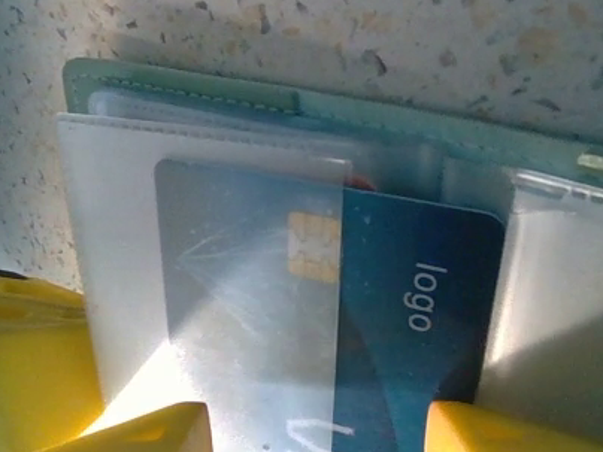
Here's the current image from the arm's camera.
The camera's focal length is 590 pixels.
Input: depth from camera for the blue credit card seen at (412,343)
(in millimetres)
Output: 88 millimetres.
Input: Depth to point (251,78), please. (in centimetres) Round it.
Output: 10 centimetres.
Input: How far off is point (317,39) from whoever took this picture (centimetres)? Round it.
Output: 9 centimetres.
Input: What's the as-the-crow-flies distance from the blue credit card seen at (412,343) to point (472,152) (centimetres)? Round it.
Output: 3 centimetres.
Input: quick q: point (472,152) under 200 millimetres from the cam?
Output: Yes.
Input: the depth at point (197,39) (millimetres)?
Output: 106 millimetres.
